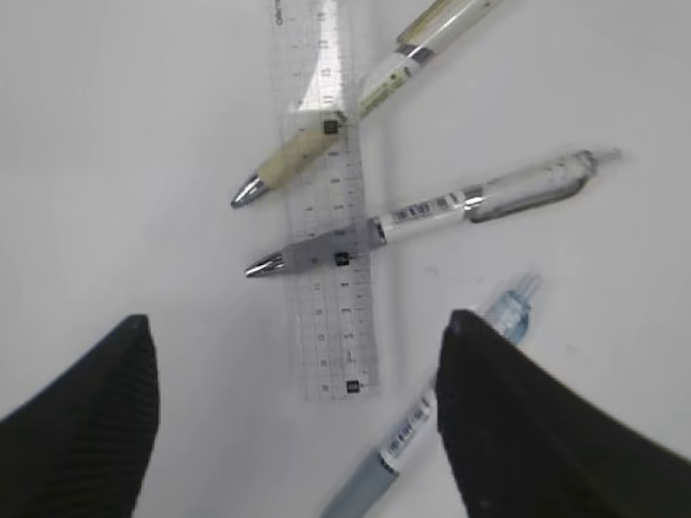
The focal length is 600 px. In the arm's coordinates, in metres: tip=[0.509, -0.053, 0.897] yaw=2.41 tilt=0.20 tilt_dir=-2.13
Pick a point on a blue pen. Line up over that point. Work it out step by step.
Blue pen: pixel (406, 433)
Going straight down, the gripper lands at: (299, 206)
Offset right in the image ≈ 0.042 m
Offset up in the image ≈ -0.089 m
Image right, in the arm's axes = (cos(yaw), sin(yaw)) = (cos(2.41), sin(2.41)) = (-0.744, 0.668)
Image up, in the arm's axes = (-sin(yaw), cos(yaw)) = (-0.668, -0.744)
Move = offset right × image right + offset up × image up = 0.042 × (-0.744, 0.668) + (-0.089) × (-0.668, -0.744) = (0.028, 0.094) m
Goal = tip + move = (0.509, -0.053) + (0.028, 0.094) = (0.537, 0.041) m
Length of the move = √(0.028² + 0.094²) = 0.098 m
Lined up already (within 0.02 m)? 0.098 ≥ 0.02, so no
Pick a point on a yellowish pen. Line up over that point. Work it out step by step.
Yellowish pen: pixel (398, 66)
Going straight down, the gripper lands at: (299, 206)
Offset right in the image ≈ 0.036 m
Offset up in the image ≈ 0.050 m
Image right, in the arm's axes = (cos(yaw), sin(yaw)) = (cos(2.41), sin(2.41)) = (-0.744, 0.668)
Image up, in the arm's axes = (-sin(yaw), cos(yaw)) = (-0.668, -0.744)
Move = offset right × image right + offset up × image up = 0.036 × (-0.744, 0.668) + 0.050 × (-0.668, -0.744) = (-0.060, -0.013) m
Goal = tip + move = (0.509, -0.053) + (-0.060, -0.013) = (0.449, -0.066) m
Length of the move = √((-0.060)² + (-0.013)²) = 0.061 m
Lined up already (within 0.02 m)? 0.061 ≥ 0.02, so no
